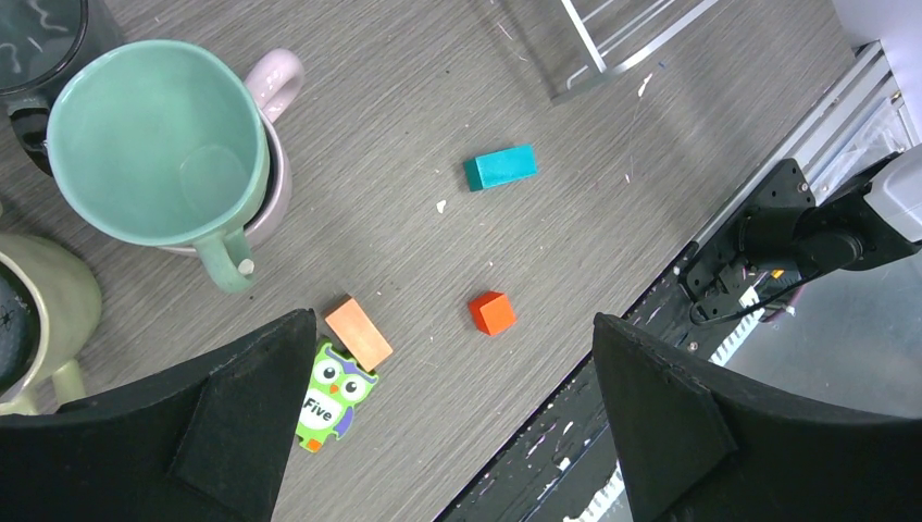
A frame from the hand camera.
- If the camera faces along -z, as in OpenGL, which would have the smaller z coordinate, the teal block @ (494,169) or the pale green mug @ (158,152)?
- The teal block
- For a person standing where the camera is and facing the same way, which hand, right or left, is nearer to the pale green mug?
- Left
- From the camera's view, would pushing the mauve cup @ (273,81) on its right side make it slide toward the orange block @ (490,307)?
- No
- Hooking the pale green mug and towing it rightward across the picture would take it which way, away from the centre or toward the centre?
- Toward the centre
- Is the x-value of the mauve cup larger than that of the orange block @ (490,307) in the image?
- No
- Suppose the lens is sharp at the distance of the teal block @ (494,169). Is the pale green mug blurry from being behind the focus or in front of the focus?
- In front of the focus
